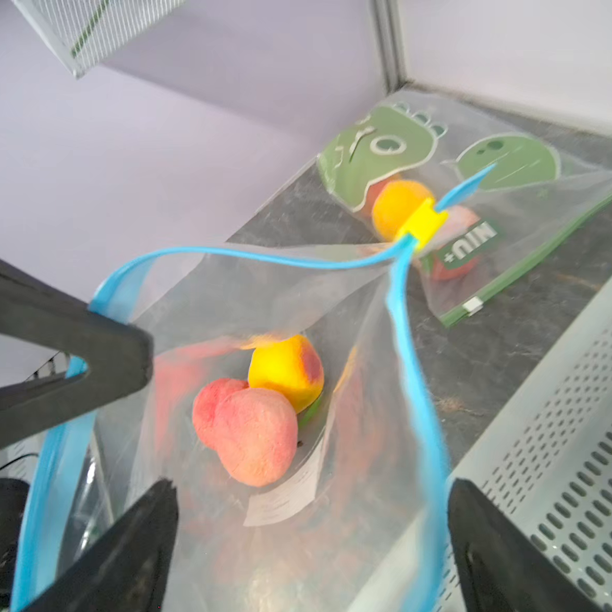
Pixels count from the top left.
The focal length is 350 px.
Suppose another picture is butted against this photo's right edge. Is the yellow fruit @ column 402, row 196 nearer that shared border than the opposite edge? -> yes
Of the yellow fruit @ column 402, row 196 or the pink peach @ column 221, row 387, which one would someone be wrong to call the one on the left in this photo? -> the yellow fruit
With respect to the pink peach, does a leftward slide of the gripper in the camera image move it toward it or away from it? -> toward it
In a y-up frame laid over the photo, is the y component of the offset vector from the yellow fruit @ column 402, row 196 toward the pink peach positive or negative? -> negative
